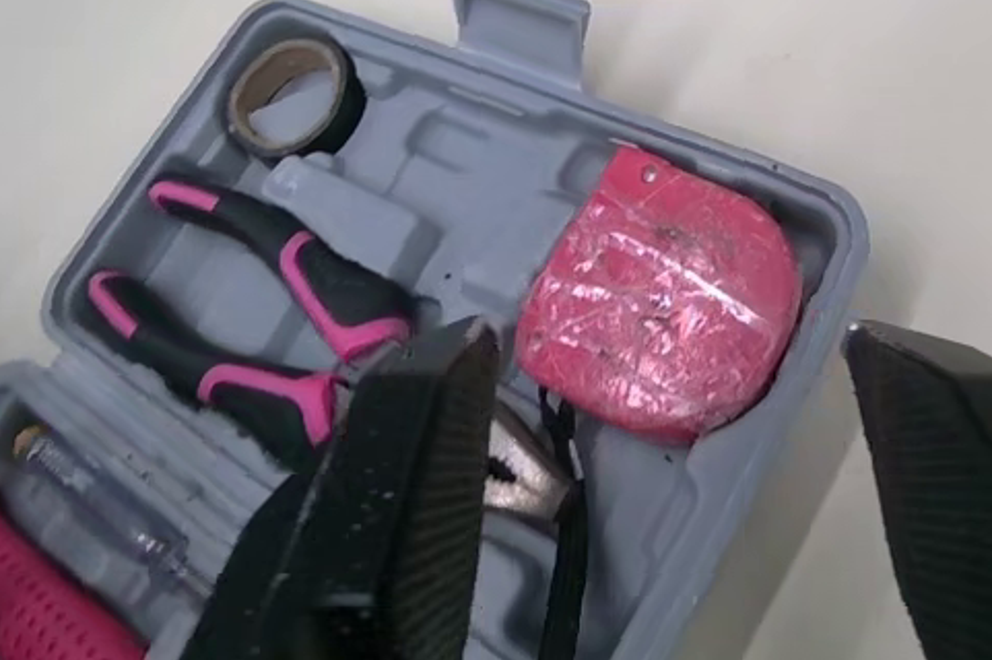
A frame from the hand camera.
Operator: the depth at the pink tape measure, in centimeters? Roughly is fine. Answer in JSON.
Robot: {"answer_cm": 16}
Operator: Tell me the width of the pink tape measure in the real world. Answer in centimeters. Roughly is fine. Answer in JSON.
Robot: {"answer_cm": 5}
